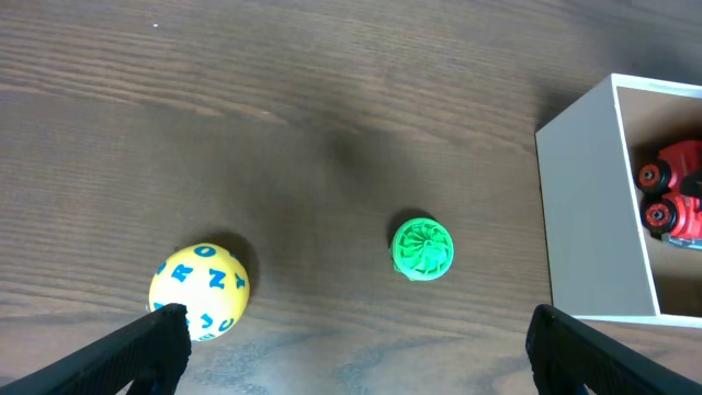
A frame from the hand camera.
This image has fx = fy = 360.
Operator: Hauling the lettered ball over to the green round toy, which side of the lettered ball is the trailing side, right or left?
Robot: left
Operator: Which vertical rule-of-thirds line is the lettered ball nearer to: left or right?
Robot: left
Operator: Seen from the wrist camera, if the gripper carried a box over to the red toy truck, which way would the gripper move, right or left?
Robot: right
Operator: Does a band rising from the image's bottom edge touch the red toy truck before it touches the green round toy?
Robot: no
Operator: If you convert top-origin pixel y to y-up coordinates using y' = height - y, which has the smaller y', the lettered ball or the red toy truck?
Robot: the lettered ball
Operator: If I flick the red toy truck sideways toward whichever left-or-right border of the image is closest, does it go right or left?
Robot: right
